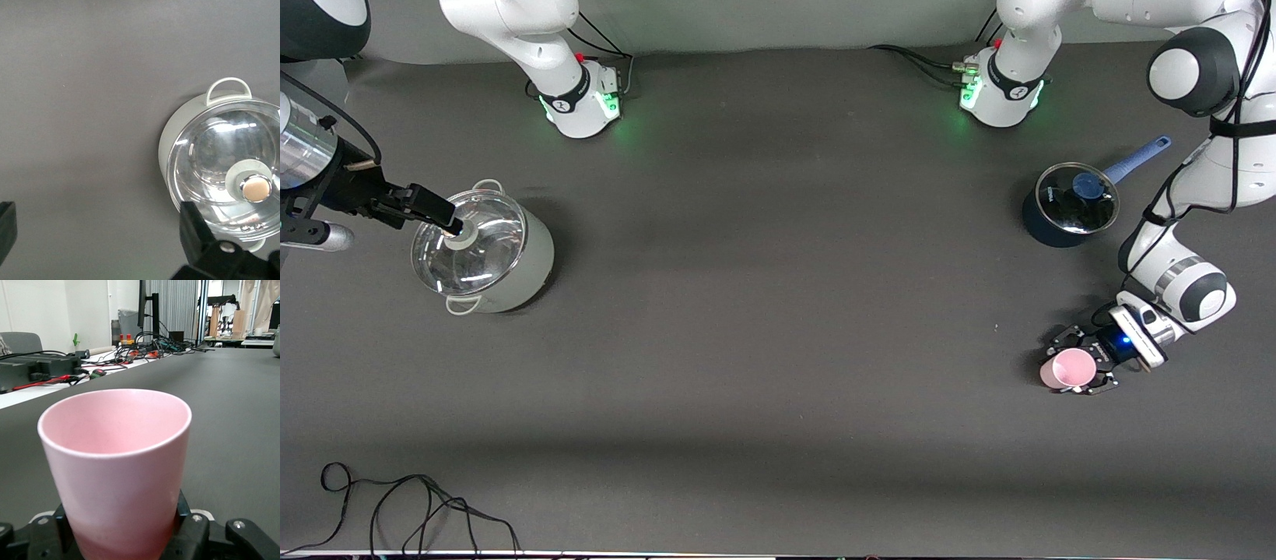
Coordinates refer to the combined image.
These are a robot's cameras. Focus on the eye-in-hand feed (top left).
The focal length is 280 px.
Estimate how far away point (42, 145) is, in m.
0.600
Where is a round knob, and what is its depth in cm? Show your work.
Position in the image: (256, 188)
Endpoints: (241, 189), (271, 189)
Size in pixels = 271 - 241 = 30 px
Real size ~ 4.1 cm
Depth = focal length * real size / size in pixels = 280 * 4.1 / 30 = 38.3 cm
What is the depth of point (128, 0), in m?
0.539
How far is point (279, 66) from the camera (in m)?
0.542
